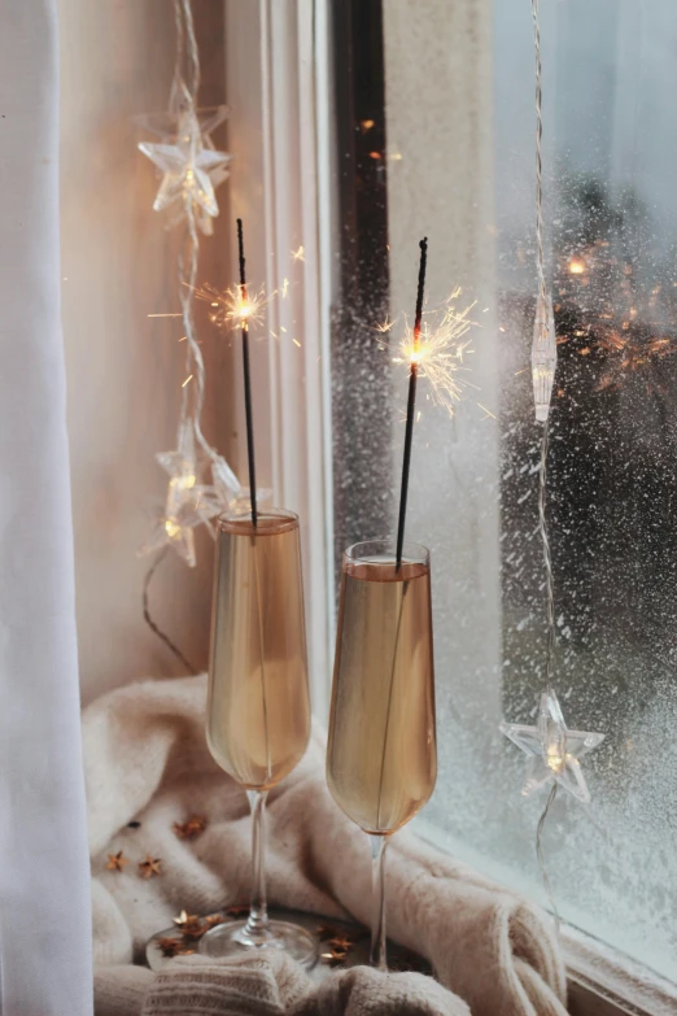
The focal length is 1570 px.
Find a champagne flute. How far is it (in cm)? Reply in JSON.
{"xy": [258, 696], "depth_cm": 81.5}
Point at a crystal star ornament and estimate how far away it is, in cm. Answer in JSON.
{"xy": [188, 164], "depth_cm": 95.7}
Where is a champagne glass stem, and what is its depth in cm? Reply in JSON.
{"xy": [258, 866], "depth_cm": 85.3}
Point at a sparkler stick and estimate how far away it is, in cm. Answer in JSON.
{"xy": [411, 397], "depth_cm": 74.6}
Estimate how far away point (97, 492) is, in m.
0.995
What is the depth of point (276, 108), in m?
0.968
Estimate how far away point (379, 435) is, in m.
0.965
